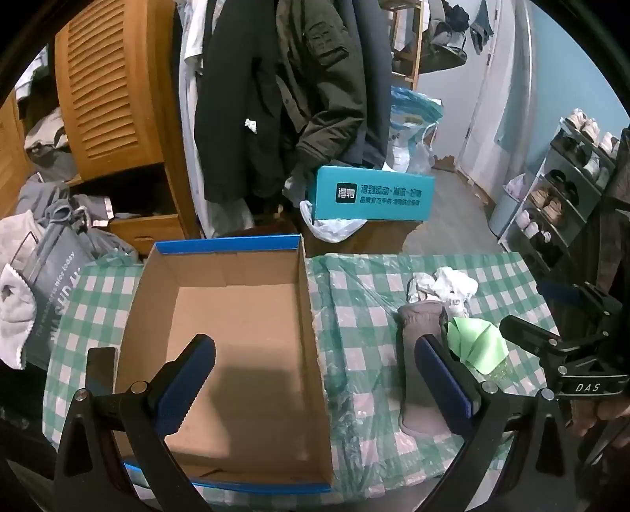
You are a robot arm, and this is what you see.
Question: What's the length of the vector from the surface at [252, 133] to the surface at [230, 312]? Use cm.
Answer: 42.8

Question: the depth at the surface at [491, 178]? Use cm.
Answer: 134.6

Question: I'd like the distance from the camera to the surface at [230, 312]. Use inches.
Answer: 14.3

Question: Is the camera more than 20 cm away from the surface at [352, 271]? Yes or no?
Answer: Yes

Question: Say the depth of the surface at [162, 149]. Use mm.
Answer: 533

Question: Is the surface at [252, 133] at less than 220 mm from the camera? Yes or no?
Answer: No

